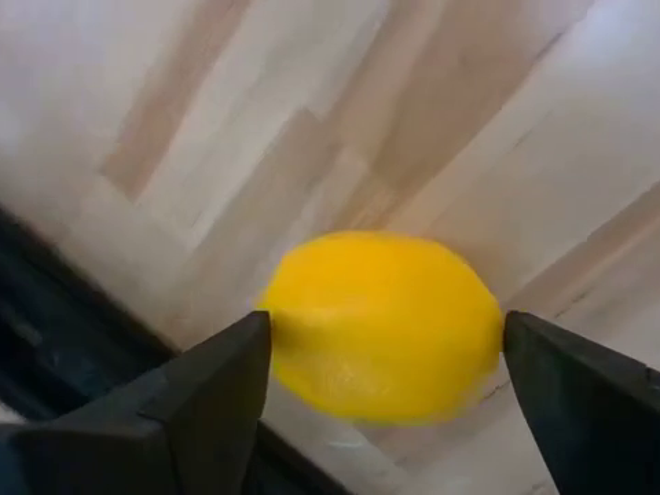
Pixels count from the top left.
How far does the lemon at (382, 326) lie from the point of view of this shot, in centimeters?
10.4 centimeters
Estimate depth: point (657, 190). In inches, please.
4.4 inches
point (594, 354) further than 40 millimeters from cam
yes
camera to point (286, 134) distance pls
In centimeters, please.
13.6 centimeters
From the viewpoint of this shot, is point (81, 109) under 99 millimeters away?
no
